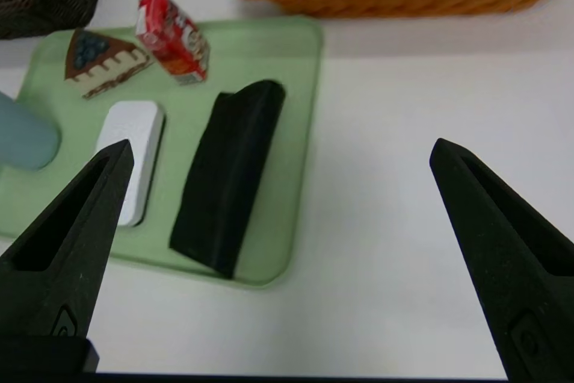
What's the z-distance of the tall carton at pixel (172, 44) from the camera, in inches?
14.2in.
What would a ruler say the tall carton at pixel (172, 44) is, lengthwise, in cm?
9.8cm.
